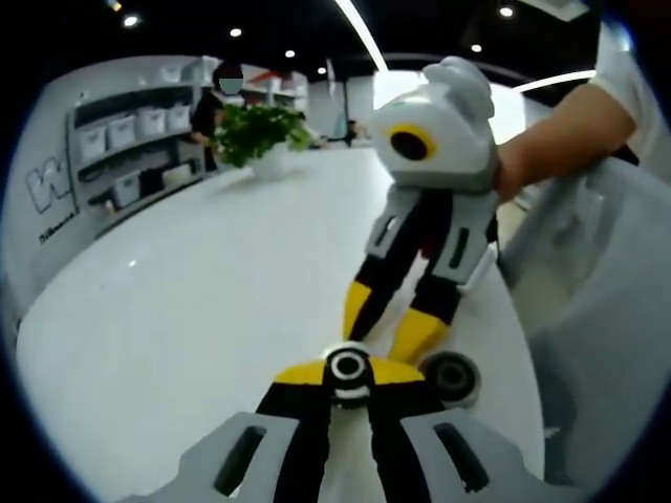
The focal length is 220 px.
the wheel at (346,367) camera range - 0.122 metres
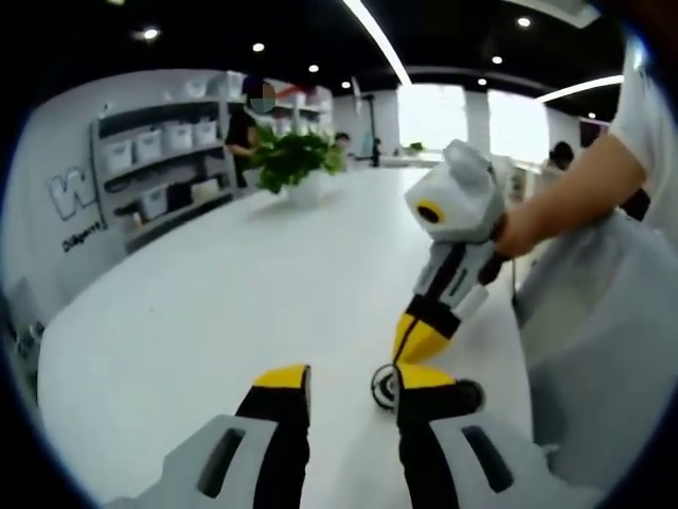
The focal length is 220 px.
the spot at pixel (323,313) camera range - 0.294 metres
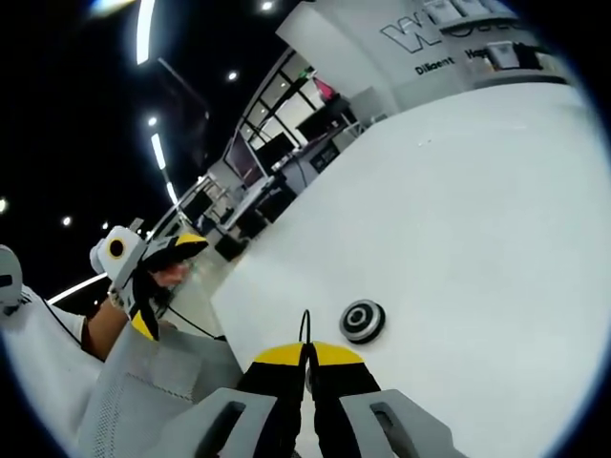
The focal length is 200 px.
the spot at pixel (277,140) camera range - 2.562 metres
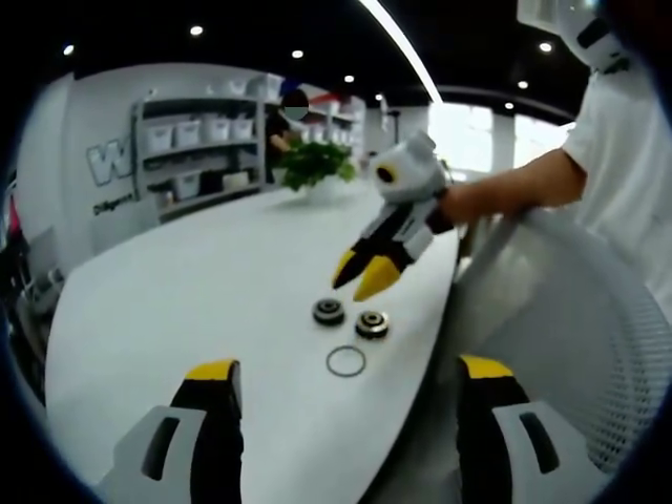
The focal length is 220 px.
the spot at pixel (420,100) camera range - 4.021 metres
